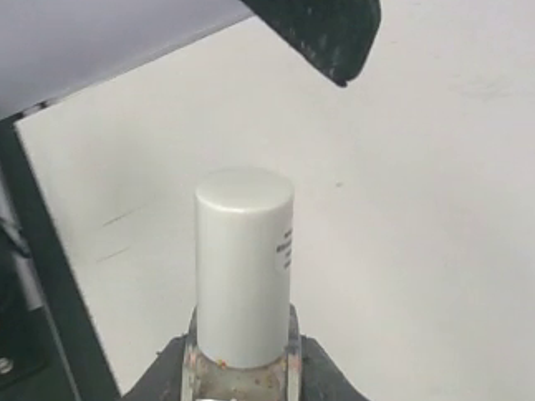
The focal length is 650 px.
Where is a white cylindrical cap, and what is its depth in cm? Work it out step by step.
Position in the image: (245, 201)
Edges: (245, 169), (245, 367)
Span in the image = 367 − 169 = 198 px
Actual span ≈ 3.2 cm
Distance = focal length × actual span / span in the image = 650 × 3.2 / 198 = 10.5 cm
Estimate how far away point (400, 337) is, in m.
0.543
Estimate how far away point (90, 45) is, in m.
0.792
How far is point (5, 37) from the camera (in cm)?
74.8
